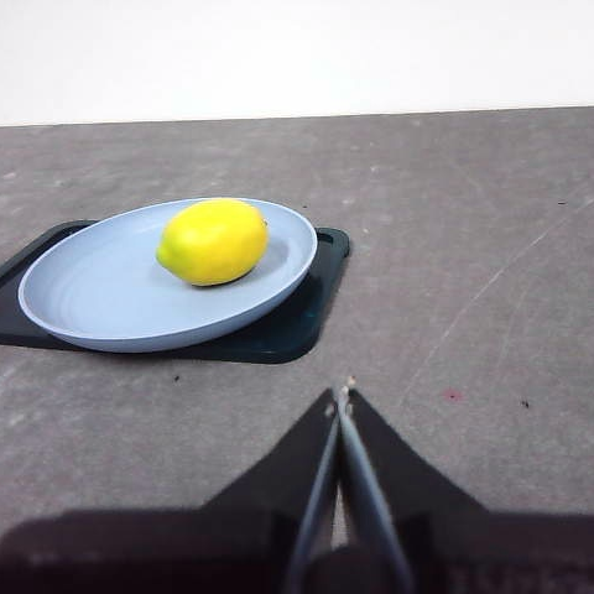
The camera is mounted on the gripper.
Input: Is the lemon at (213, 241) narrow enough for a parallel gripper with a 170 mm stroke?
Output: yes
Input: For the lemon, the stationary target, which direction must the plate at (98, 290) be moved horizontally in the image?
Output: right
